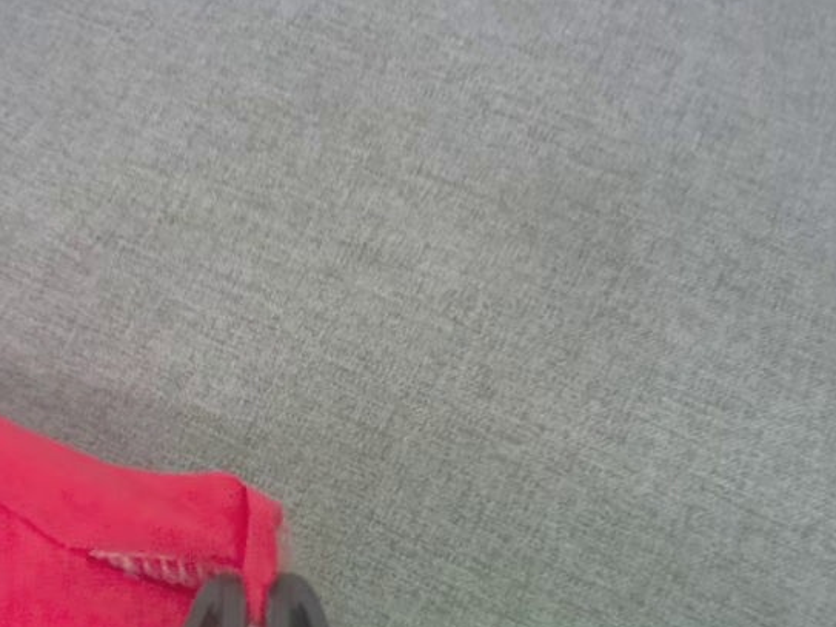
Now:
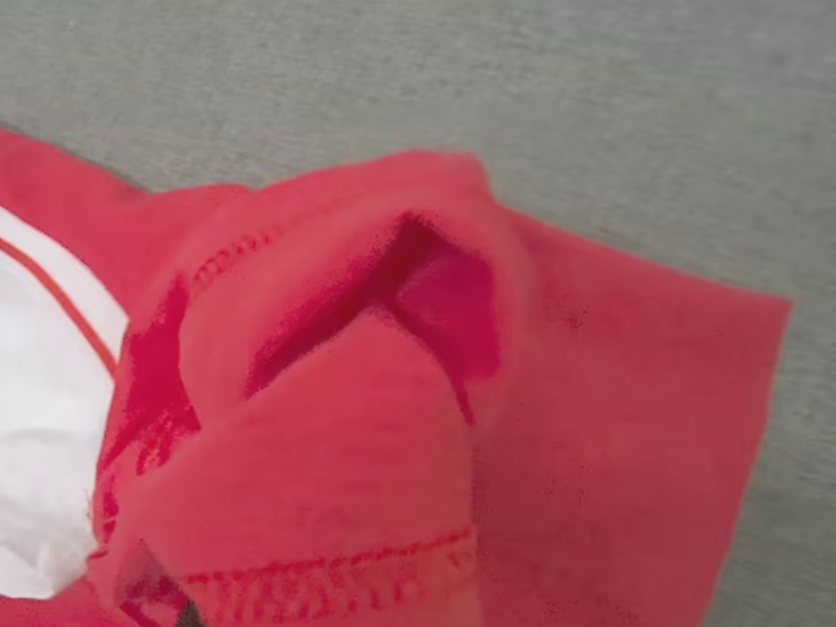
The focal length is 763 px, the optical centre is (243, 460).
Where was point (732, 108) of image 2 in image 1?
[125, 430]
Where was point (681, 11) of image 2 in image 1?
[92, 289]
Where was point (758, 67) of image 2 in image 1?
[160, 379]
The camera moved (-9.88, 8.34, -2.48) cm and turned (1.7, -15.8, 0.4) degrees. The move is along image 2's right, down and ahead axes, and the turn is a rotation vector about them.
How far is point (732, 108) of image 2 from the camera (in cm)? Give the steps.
In image 1: (125, 430)
Lens distortion: too large to triangulate
Estimated depth ≈ 18.0 cm
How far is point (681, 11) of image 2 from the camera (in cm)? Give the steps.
In image 1: (92, 289)
Lens distortion: too large to triangulate
Estimated depth ≈ 19.1 cm
